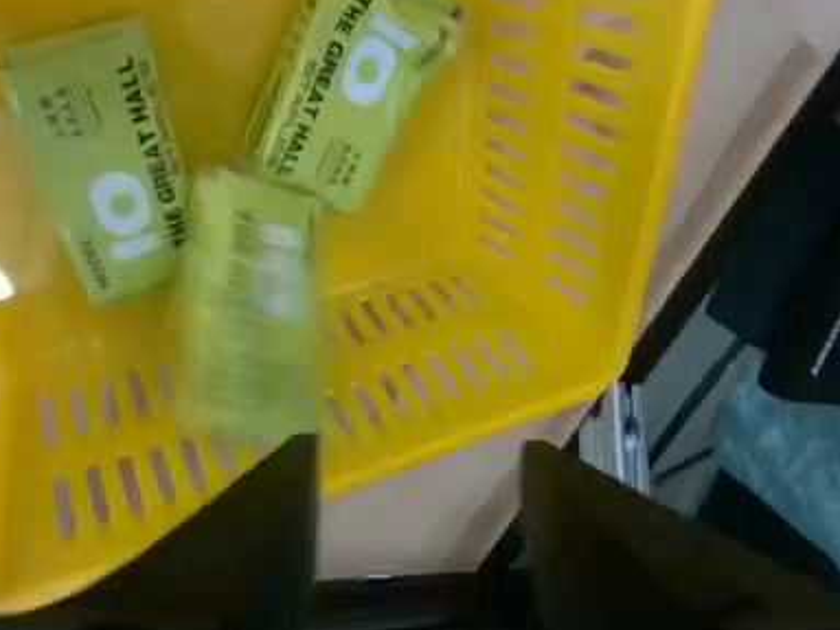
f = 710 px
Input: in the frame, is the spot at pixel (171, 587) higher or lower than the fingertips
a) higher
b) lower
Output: b
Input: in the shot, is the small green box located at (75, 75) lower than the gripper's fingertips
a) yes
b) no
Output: b
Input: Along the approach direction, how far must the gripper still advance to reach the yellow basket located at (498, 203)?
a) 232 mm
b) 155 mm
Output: b
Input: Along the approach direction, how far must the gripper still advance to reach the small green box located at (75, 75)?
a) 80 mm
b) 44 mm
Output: a
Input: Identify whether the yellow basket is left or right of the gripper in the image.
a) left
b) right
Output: b
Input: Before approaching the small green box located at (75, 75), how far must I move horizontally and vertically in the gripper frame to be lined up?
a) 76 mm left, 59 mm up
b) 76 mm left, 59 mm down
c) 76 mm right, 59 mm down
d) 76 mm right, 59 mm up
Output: a
